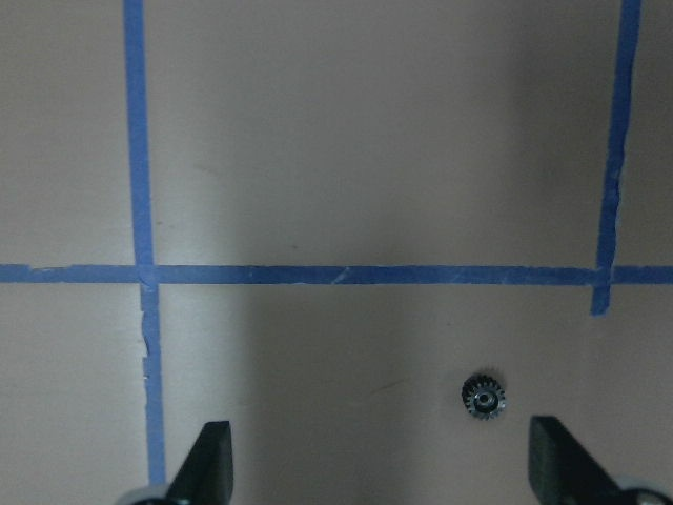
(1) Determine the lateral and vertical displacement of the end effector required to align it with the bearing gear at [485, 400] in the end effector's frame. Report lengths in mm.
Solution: 67 to the right, then 35 down
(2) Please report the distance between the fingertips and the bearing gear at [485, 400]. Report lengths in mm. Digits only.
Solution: 129
